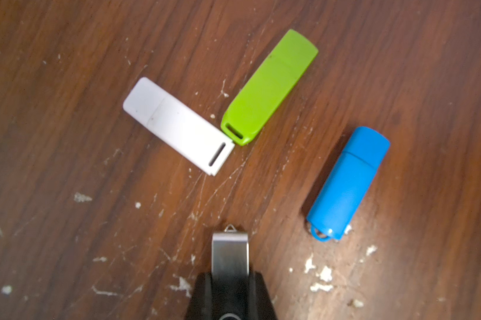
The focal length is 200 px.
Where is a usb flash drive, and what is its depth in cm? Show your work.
Position in the image: (230, 267)
Endpoints: (211, 255), (248, 253)
Span in the image = √((248 - 211)² + (255 - 253)²) = 37 px
Physical span ≈ 1.6 cm
Depth = focal length × physical span / span in the image = 200 × 1.6 / 37 = 8.6 cm
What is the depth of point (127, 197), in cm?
10.1
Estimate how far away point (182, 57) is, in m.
0.106
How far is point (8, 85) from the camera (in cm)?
10.7
